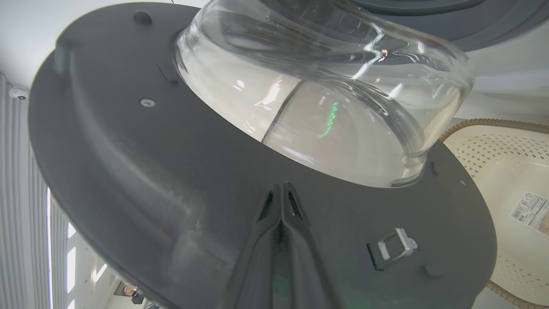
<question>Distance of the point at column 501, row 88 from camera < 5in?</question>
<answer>no</answer>
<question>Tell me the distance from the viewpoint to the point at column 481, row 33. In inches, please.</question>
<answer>approximately 9.5in</answer>
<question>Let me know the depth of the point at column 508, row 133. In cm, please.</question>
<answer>approximately 34.6cm</answer>
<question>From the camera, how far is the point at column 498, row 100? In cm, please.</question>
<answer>approximately 31.3cm</answer>
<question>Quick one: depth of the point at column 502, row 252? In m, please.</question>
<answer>approximately 0.357m</answer>
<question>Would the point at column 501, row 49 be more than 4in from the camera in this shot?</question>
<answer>yes</answer>
